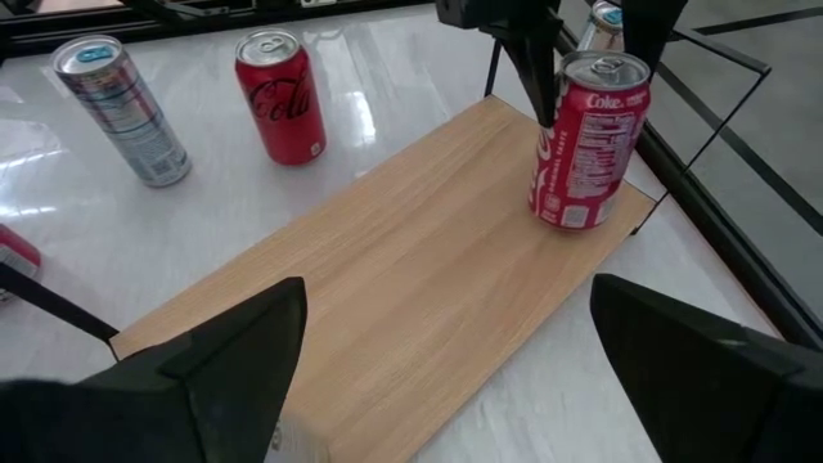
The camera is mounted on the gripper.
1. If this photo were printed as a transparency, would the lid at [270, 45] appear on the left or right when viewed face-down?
right
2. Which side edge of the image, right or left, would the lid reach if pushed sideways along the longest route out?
right
